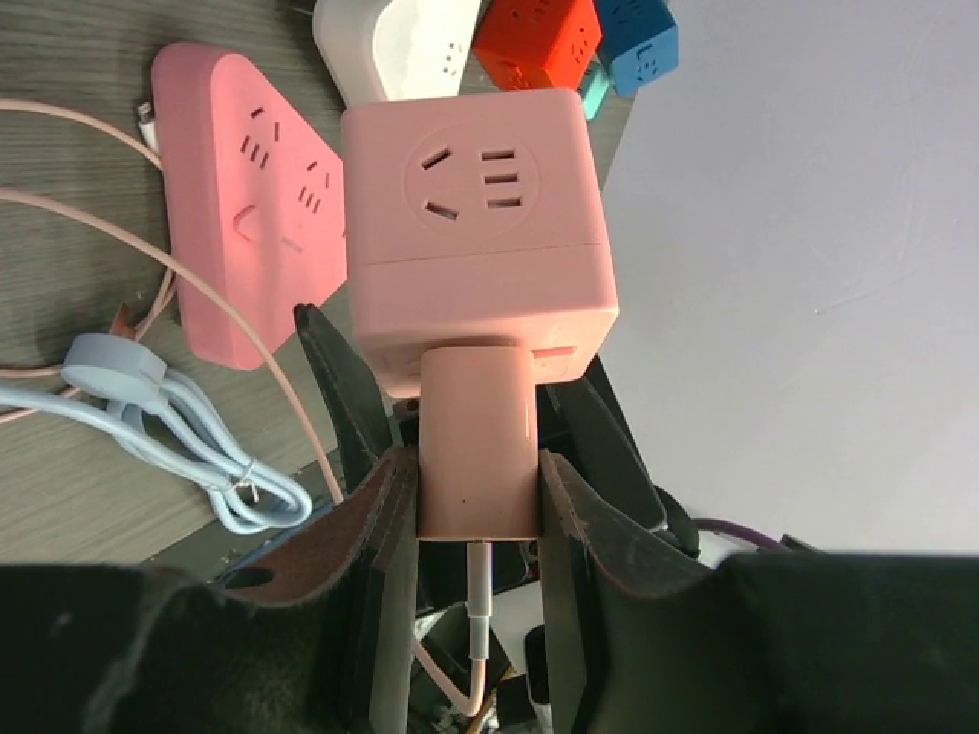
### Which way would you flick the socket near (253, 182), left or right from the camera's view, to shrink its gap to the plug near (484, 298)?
right

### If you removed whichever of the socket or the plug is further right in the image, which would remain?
the socket

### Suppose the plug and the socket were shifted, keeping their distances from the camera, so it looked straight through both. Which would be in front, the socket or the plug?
the plug

